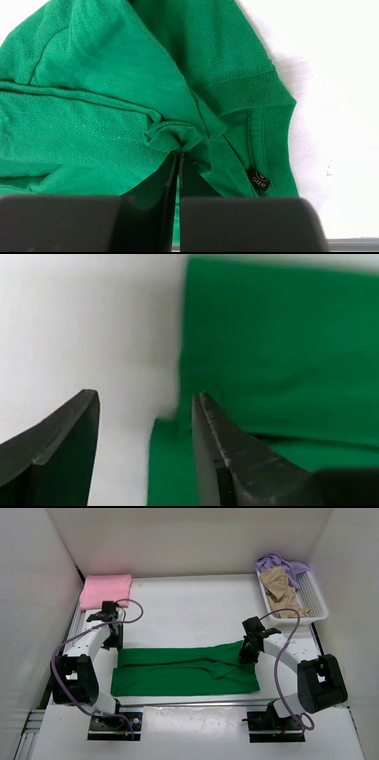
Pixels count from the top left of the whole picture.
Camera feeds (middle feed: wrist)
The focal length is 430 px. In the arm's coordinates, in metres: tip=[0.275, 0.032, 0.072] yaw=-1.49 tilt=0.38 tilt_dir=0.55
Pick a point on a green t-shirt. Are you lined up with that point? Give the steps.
Green t-shirt: pixel (344, 371)
Where the gripper would land: (175, 311)
Error right in the image ≈ 0.082 m
Error up in the image ≈ -0.021 m
Image right, in the arm's axes = (cos(yaw), sin(yaw)) = (cos(-1.49), sin(-1.49)) = (0.081, -0.997)
Image up, in the arm's axes = (-sin(yaw), cos(yaw)) = (0.997, 0.081)
Move = error right × image right + error up × image up = 0.082 × (0.081, -0.997) + (-0.021) × (0.997, 0.081) = (-0.014, -0.083) m
Target = tip + move = (0.275, 0.032) + (-0.014, -0.083) = (0.261, -0.051) m
Distance to move = √((-0.014)² + (-0.083)²) = 0.084 m
Lined up (within 0.02 m)? 0.084 ≥ 0.02, so no
